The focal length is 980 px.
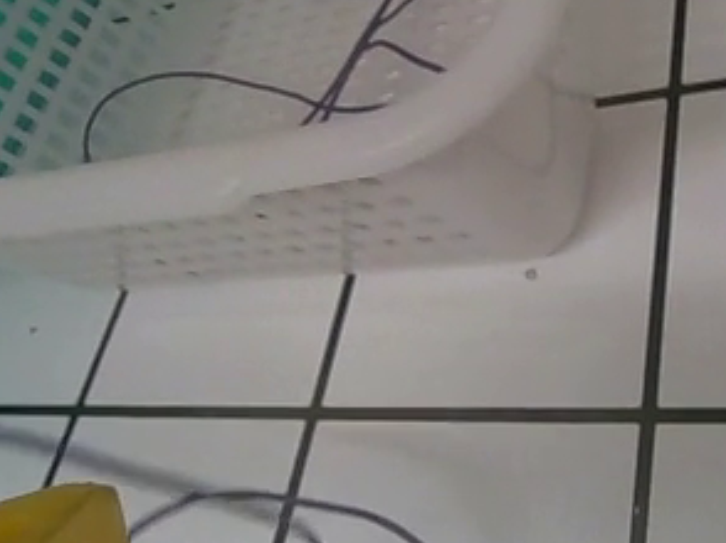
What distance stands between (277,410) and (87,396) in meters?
0.084

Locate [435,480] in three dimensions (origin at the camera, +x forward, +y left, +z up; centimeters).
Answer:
(25.8, -1.9, -5.3)

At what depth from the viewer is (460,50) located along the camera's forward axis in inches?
12.99

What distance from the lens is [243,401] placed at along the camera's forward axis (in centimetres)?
30.8

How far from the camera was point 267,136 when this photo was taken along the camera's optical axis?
19.1cm

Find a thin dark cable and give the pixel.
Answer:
[386, 13]

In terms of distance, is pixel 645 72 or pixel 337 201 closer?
pixel 337 201

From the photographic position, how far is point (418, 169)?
0.667 feet

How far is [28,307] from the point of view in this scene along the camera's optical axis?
1.282 feet

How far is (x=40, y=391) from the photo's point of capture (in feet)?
1.184

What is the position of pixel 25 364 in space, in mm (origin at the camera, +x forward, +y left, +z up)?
(374, 123, -33)

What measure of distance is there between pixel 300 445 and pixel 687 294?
0.117 meters

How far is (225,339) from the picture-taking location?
0.325 m

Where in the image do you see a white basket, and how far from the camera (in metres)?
(201,198), 0.196 metres

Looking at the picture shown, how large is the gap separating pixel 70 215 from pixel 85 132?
0.530ft

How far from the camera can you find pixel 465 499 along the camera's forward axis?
0.250 metres

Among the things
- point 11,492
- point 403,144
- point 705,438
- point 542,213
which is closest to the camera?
point 403,144

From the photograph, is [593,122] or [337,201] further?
[593,122]

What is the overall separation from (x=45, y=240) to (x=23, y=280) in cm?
12.7

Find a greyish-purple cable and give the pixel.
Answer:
(275, 519)
